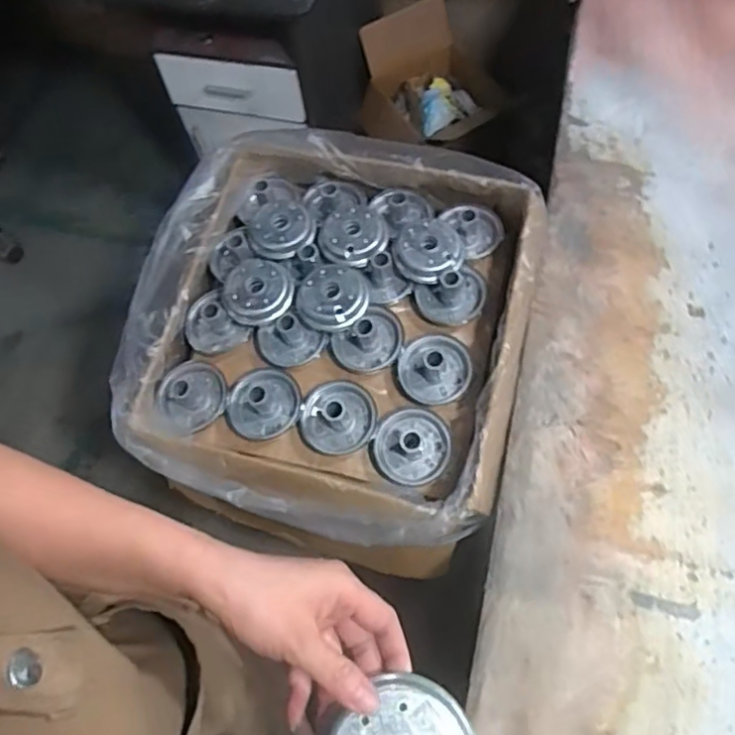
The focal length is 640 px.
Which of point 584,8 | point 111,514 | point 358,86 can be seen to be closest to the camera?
point 111,514

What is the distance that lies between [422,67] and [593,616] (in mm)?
1410

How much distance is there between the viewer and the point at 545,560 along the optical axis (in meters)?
0.680

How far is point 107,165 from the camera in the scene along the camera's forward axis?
1.930 meters

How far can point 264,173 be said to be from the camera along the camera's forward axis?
928 mm

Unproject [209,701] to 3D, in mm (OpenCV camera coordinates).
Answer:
(-101, 214, 429)

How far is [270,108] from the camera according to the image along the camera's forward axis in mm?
1297

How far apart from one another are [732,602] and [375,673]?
0.435 m

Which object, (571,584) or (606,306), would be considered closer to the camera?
(571,584)

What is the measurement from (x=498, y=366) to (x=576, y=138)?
1.371ft

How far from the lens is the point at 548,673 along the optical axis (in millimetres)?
634

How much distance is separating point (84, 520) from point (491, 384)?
47.1 centimetres

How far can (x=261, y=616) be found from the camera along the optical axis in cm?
36.4

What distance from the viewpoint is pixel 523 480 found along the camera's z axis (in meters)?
0.715

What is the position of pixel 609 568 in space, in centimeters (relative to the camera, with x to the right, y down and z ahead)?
(24.6, 20.3, 66.8)

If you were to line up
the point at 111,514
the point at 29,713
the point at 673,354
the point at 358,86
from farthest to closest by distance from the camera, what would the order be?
the point at 358,86 > the point at 673,354 > the point at 111,514 > the point at 29,713

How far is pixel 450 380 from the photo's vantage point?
81.4 cm

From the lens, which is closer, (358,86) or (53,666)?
(53,666)

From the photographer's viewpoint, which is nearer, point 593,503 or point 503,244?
point 593,503

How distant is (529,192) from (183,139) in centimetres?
139.7

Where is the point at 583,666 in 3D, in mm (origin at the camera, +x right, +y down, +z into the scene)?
(207, 284, 635)

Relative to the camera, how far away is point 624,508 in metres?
0.693

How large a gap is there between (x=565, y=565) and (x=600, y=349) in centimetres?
25.9
